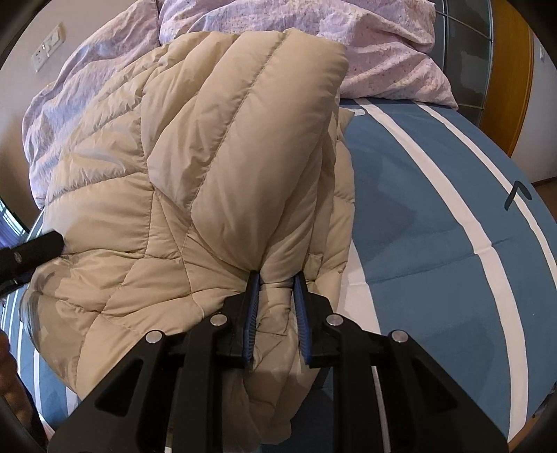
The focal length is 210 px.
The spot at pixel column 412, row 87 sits 0.273 m from the camera.
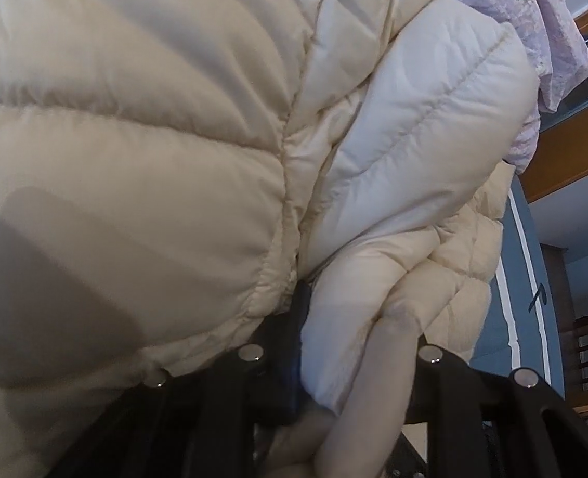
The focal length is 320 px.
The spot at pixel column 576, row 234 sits 2.020 m from the camera.
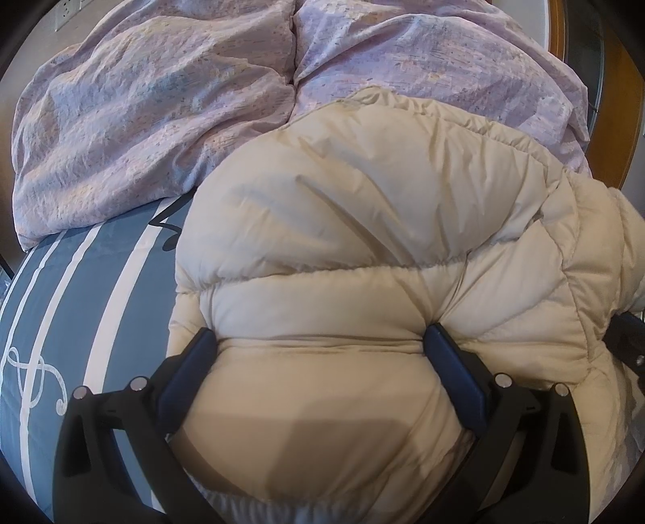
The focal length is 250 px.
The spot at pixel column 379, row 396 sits 0.071 m from the camera.
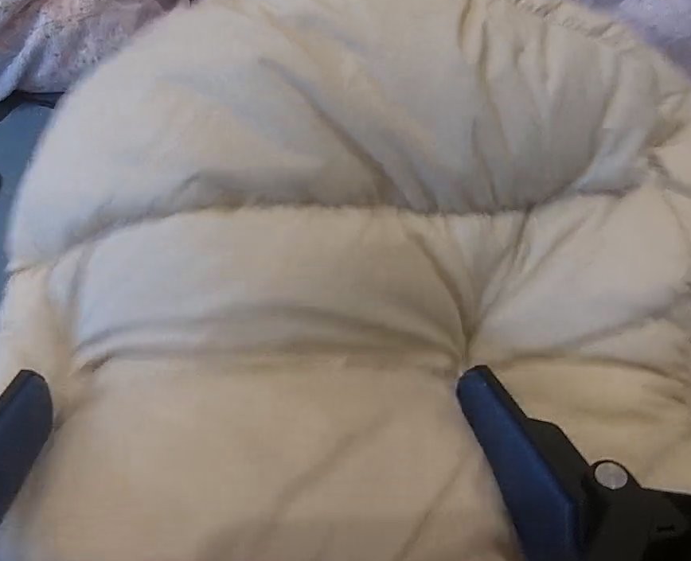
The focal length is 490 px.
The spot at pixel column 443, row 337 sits 0.100 m from the camera.
